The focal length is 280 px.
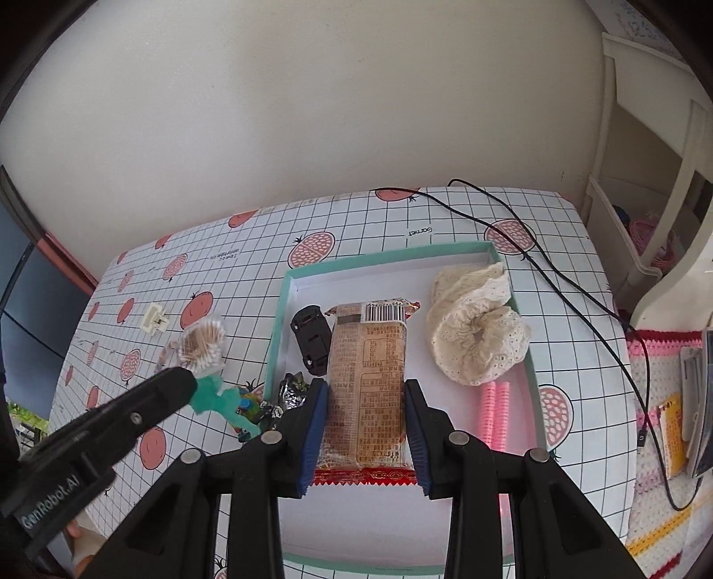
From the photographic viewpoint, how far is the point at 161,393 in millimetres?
94

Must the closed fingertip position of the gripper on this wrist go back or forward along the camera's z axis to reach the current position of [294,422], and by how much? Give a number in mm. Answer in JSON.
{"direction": "back", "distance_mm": 41}

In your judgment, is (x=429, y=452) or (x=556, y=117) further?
(x=556, y=117)

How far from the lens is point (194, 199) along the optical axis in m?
0.528

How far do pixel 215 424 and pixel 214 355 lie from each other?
79 mm

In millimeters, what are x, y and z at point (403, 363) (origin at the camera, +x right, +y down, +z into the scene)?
(19, 22, 120)

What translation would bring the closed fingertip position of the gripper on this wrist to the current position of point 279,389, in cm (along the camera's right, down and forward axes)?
(-7.5, 3.1, 10.3)

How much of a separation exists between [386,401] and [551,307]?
0.222 meters

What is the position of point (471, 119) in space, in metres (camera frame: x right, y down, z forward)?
(0.168, -0.299, 0.316)

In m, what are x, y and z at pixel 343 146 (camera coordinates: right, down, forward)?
(-0.031, -0.285, 0.401)

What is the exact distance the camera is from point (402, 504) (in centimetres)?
17.9

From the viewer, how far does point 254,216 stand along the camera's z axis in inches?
17.68

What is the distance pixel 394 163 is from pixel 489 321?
34.2 centimetres

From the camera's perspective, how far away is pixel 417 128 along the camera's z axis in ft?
1.154

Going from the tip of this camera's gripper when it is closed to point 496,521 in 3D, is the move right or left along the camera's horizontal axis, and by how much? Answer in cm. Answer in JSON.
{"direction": "right", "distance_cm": 3.0}

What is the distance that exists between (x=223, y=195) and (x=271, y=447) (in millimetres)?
606

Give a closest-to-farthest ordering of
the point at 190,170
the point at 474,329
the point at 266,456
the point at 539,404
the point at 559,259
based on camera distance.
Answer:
the point at 266,456, the point at 539,404, the point at 474,329, the point at 559,259, the point at 190,170

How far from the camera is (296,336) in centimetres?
25.9

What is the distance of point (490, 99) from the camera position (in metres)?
0.276

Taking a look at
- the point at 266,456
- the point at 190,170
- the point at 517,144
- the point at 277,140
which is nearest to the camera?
the point at 266,456

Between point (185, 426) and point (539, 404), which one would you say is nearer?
point (539, 404)

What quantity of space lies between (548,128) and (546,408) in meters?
0.408

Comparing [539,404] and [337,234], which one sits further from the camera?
[337,234]

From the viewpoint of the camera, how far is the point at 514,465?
6.6cm

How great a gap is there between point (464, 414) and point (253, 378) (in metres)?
0.214

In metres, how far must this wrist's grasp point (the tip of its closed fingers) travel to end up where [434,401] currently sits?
0.113

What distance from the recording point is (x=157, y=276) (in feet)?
1.515
